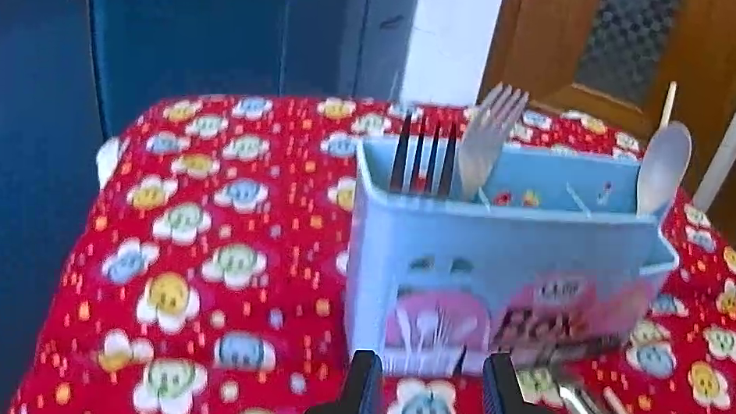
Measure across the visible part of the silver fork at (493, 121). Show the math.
Actual size: about 5.6 cm
Edge pixels: (461, 182), (512, 86)
Size in pixels = sqrt((512 - 461)^2 + (182 - 86)^2) = 109 px
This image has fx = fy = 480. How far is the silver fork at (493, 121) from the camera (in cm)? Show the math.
Depth = focal length * actual size / size in pixels = 480 * 5.6 / 109 = 24.7 cm
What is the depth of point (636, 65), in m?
1.412
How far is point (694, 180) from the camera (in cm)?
154.6
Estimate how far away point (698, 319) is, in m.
0.346
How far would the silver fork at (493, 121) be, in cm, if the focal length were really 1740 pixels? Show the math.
Depth = focal length * actual size / size in pixels = 1740 * 5.6 / 109 = 89.4 cm
